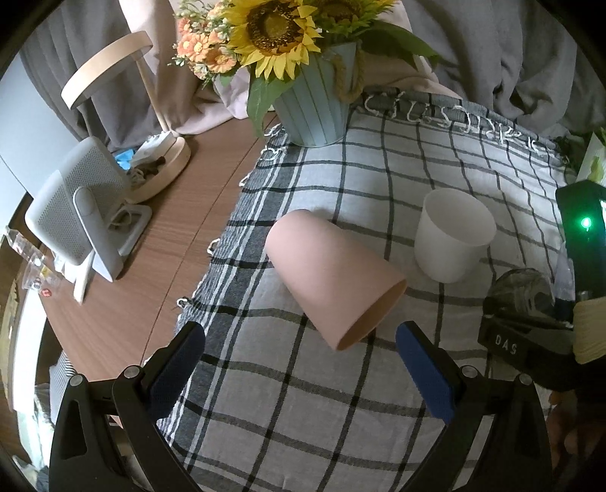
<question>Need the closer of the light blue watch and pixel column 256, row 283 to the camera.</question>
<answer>I can't find the light blue watch in this picture.</answer>
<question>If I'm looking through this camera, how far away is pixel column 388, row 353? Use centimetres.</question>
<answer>17.1cm.</answer>
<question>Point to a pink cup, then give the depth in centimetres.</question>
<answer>column 333, row 280, 14.3cm</answer>
